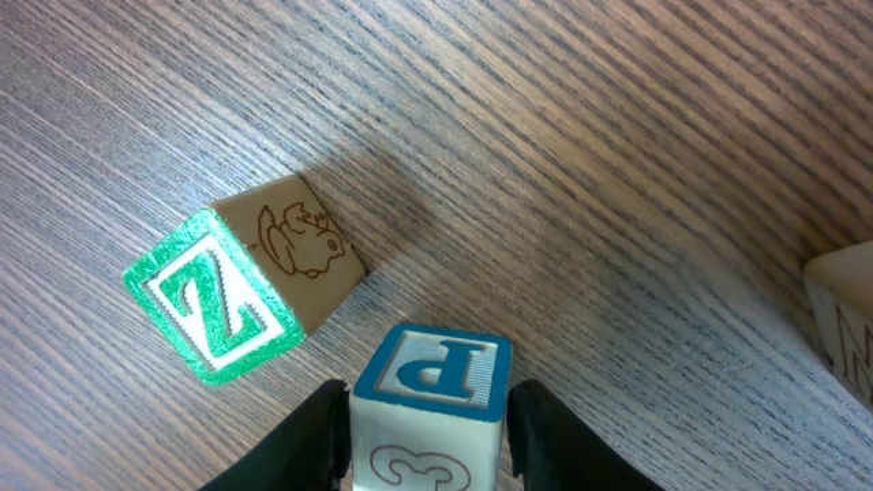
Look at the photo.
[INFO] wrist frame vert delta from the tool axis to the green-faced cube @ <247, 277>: up by 3 centimetres
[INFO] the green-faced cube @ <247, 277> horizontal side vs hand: left
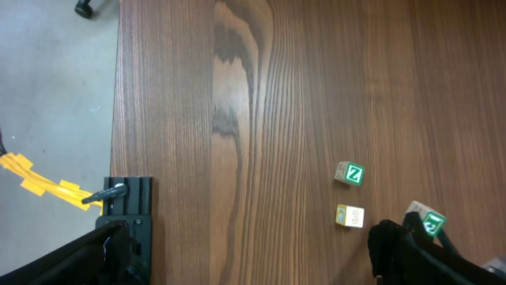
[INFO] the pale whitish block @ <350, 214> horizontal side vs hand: right
